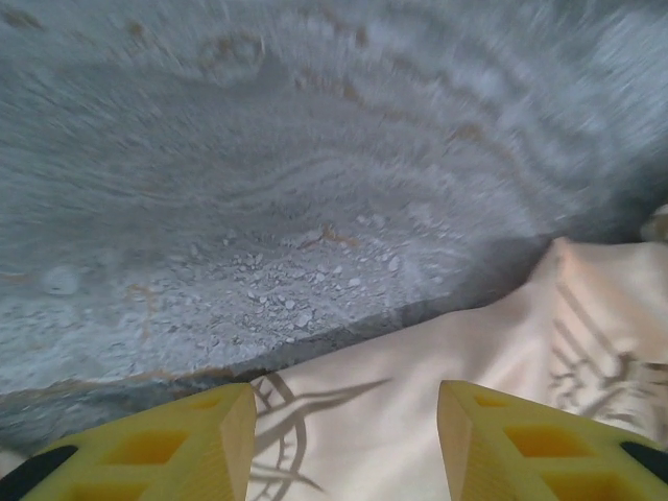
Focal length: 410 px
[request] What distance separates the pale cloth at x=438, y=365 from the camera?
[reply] That's 15.0 centimeters.
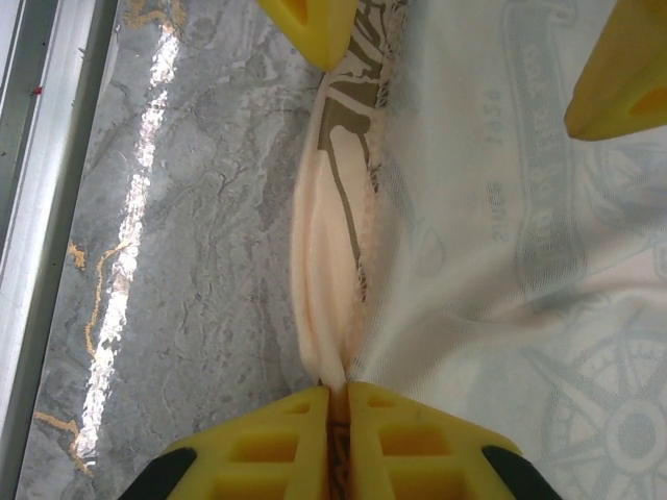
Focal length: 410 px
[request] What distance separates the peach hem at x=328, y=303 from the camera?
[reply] That's 10.9 centimeters.
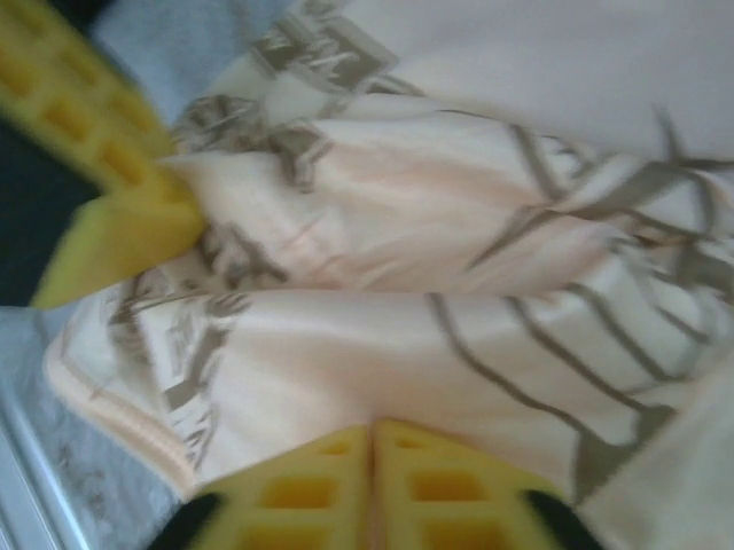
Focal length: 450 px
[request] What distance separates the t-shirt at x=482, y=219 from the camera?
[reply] That's 9.4 centimeters.
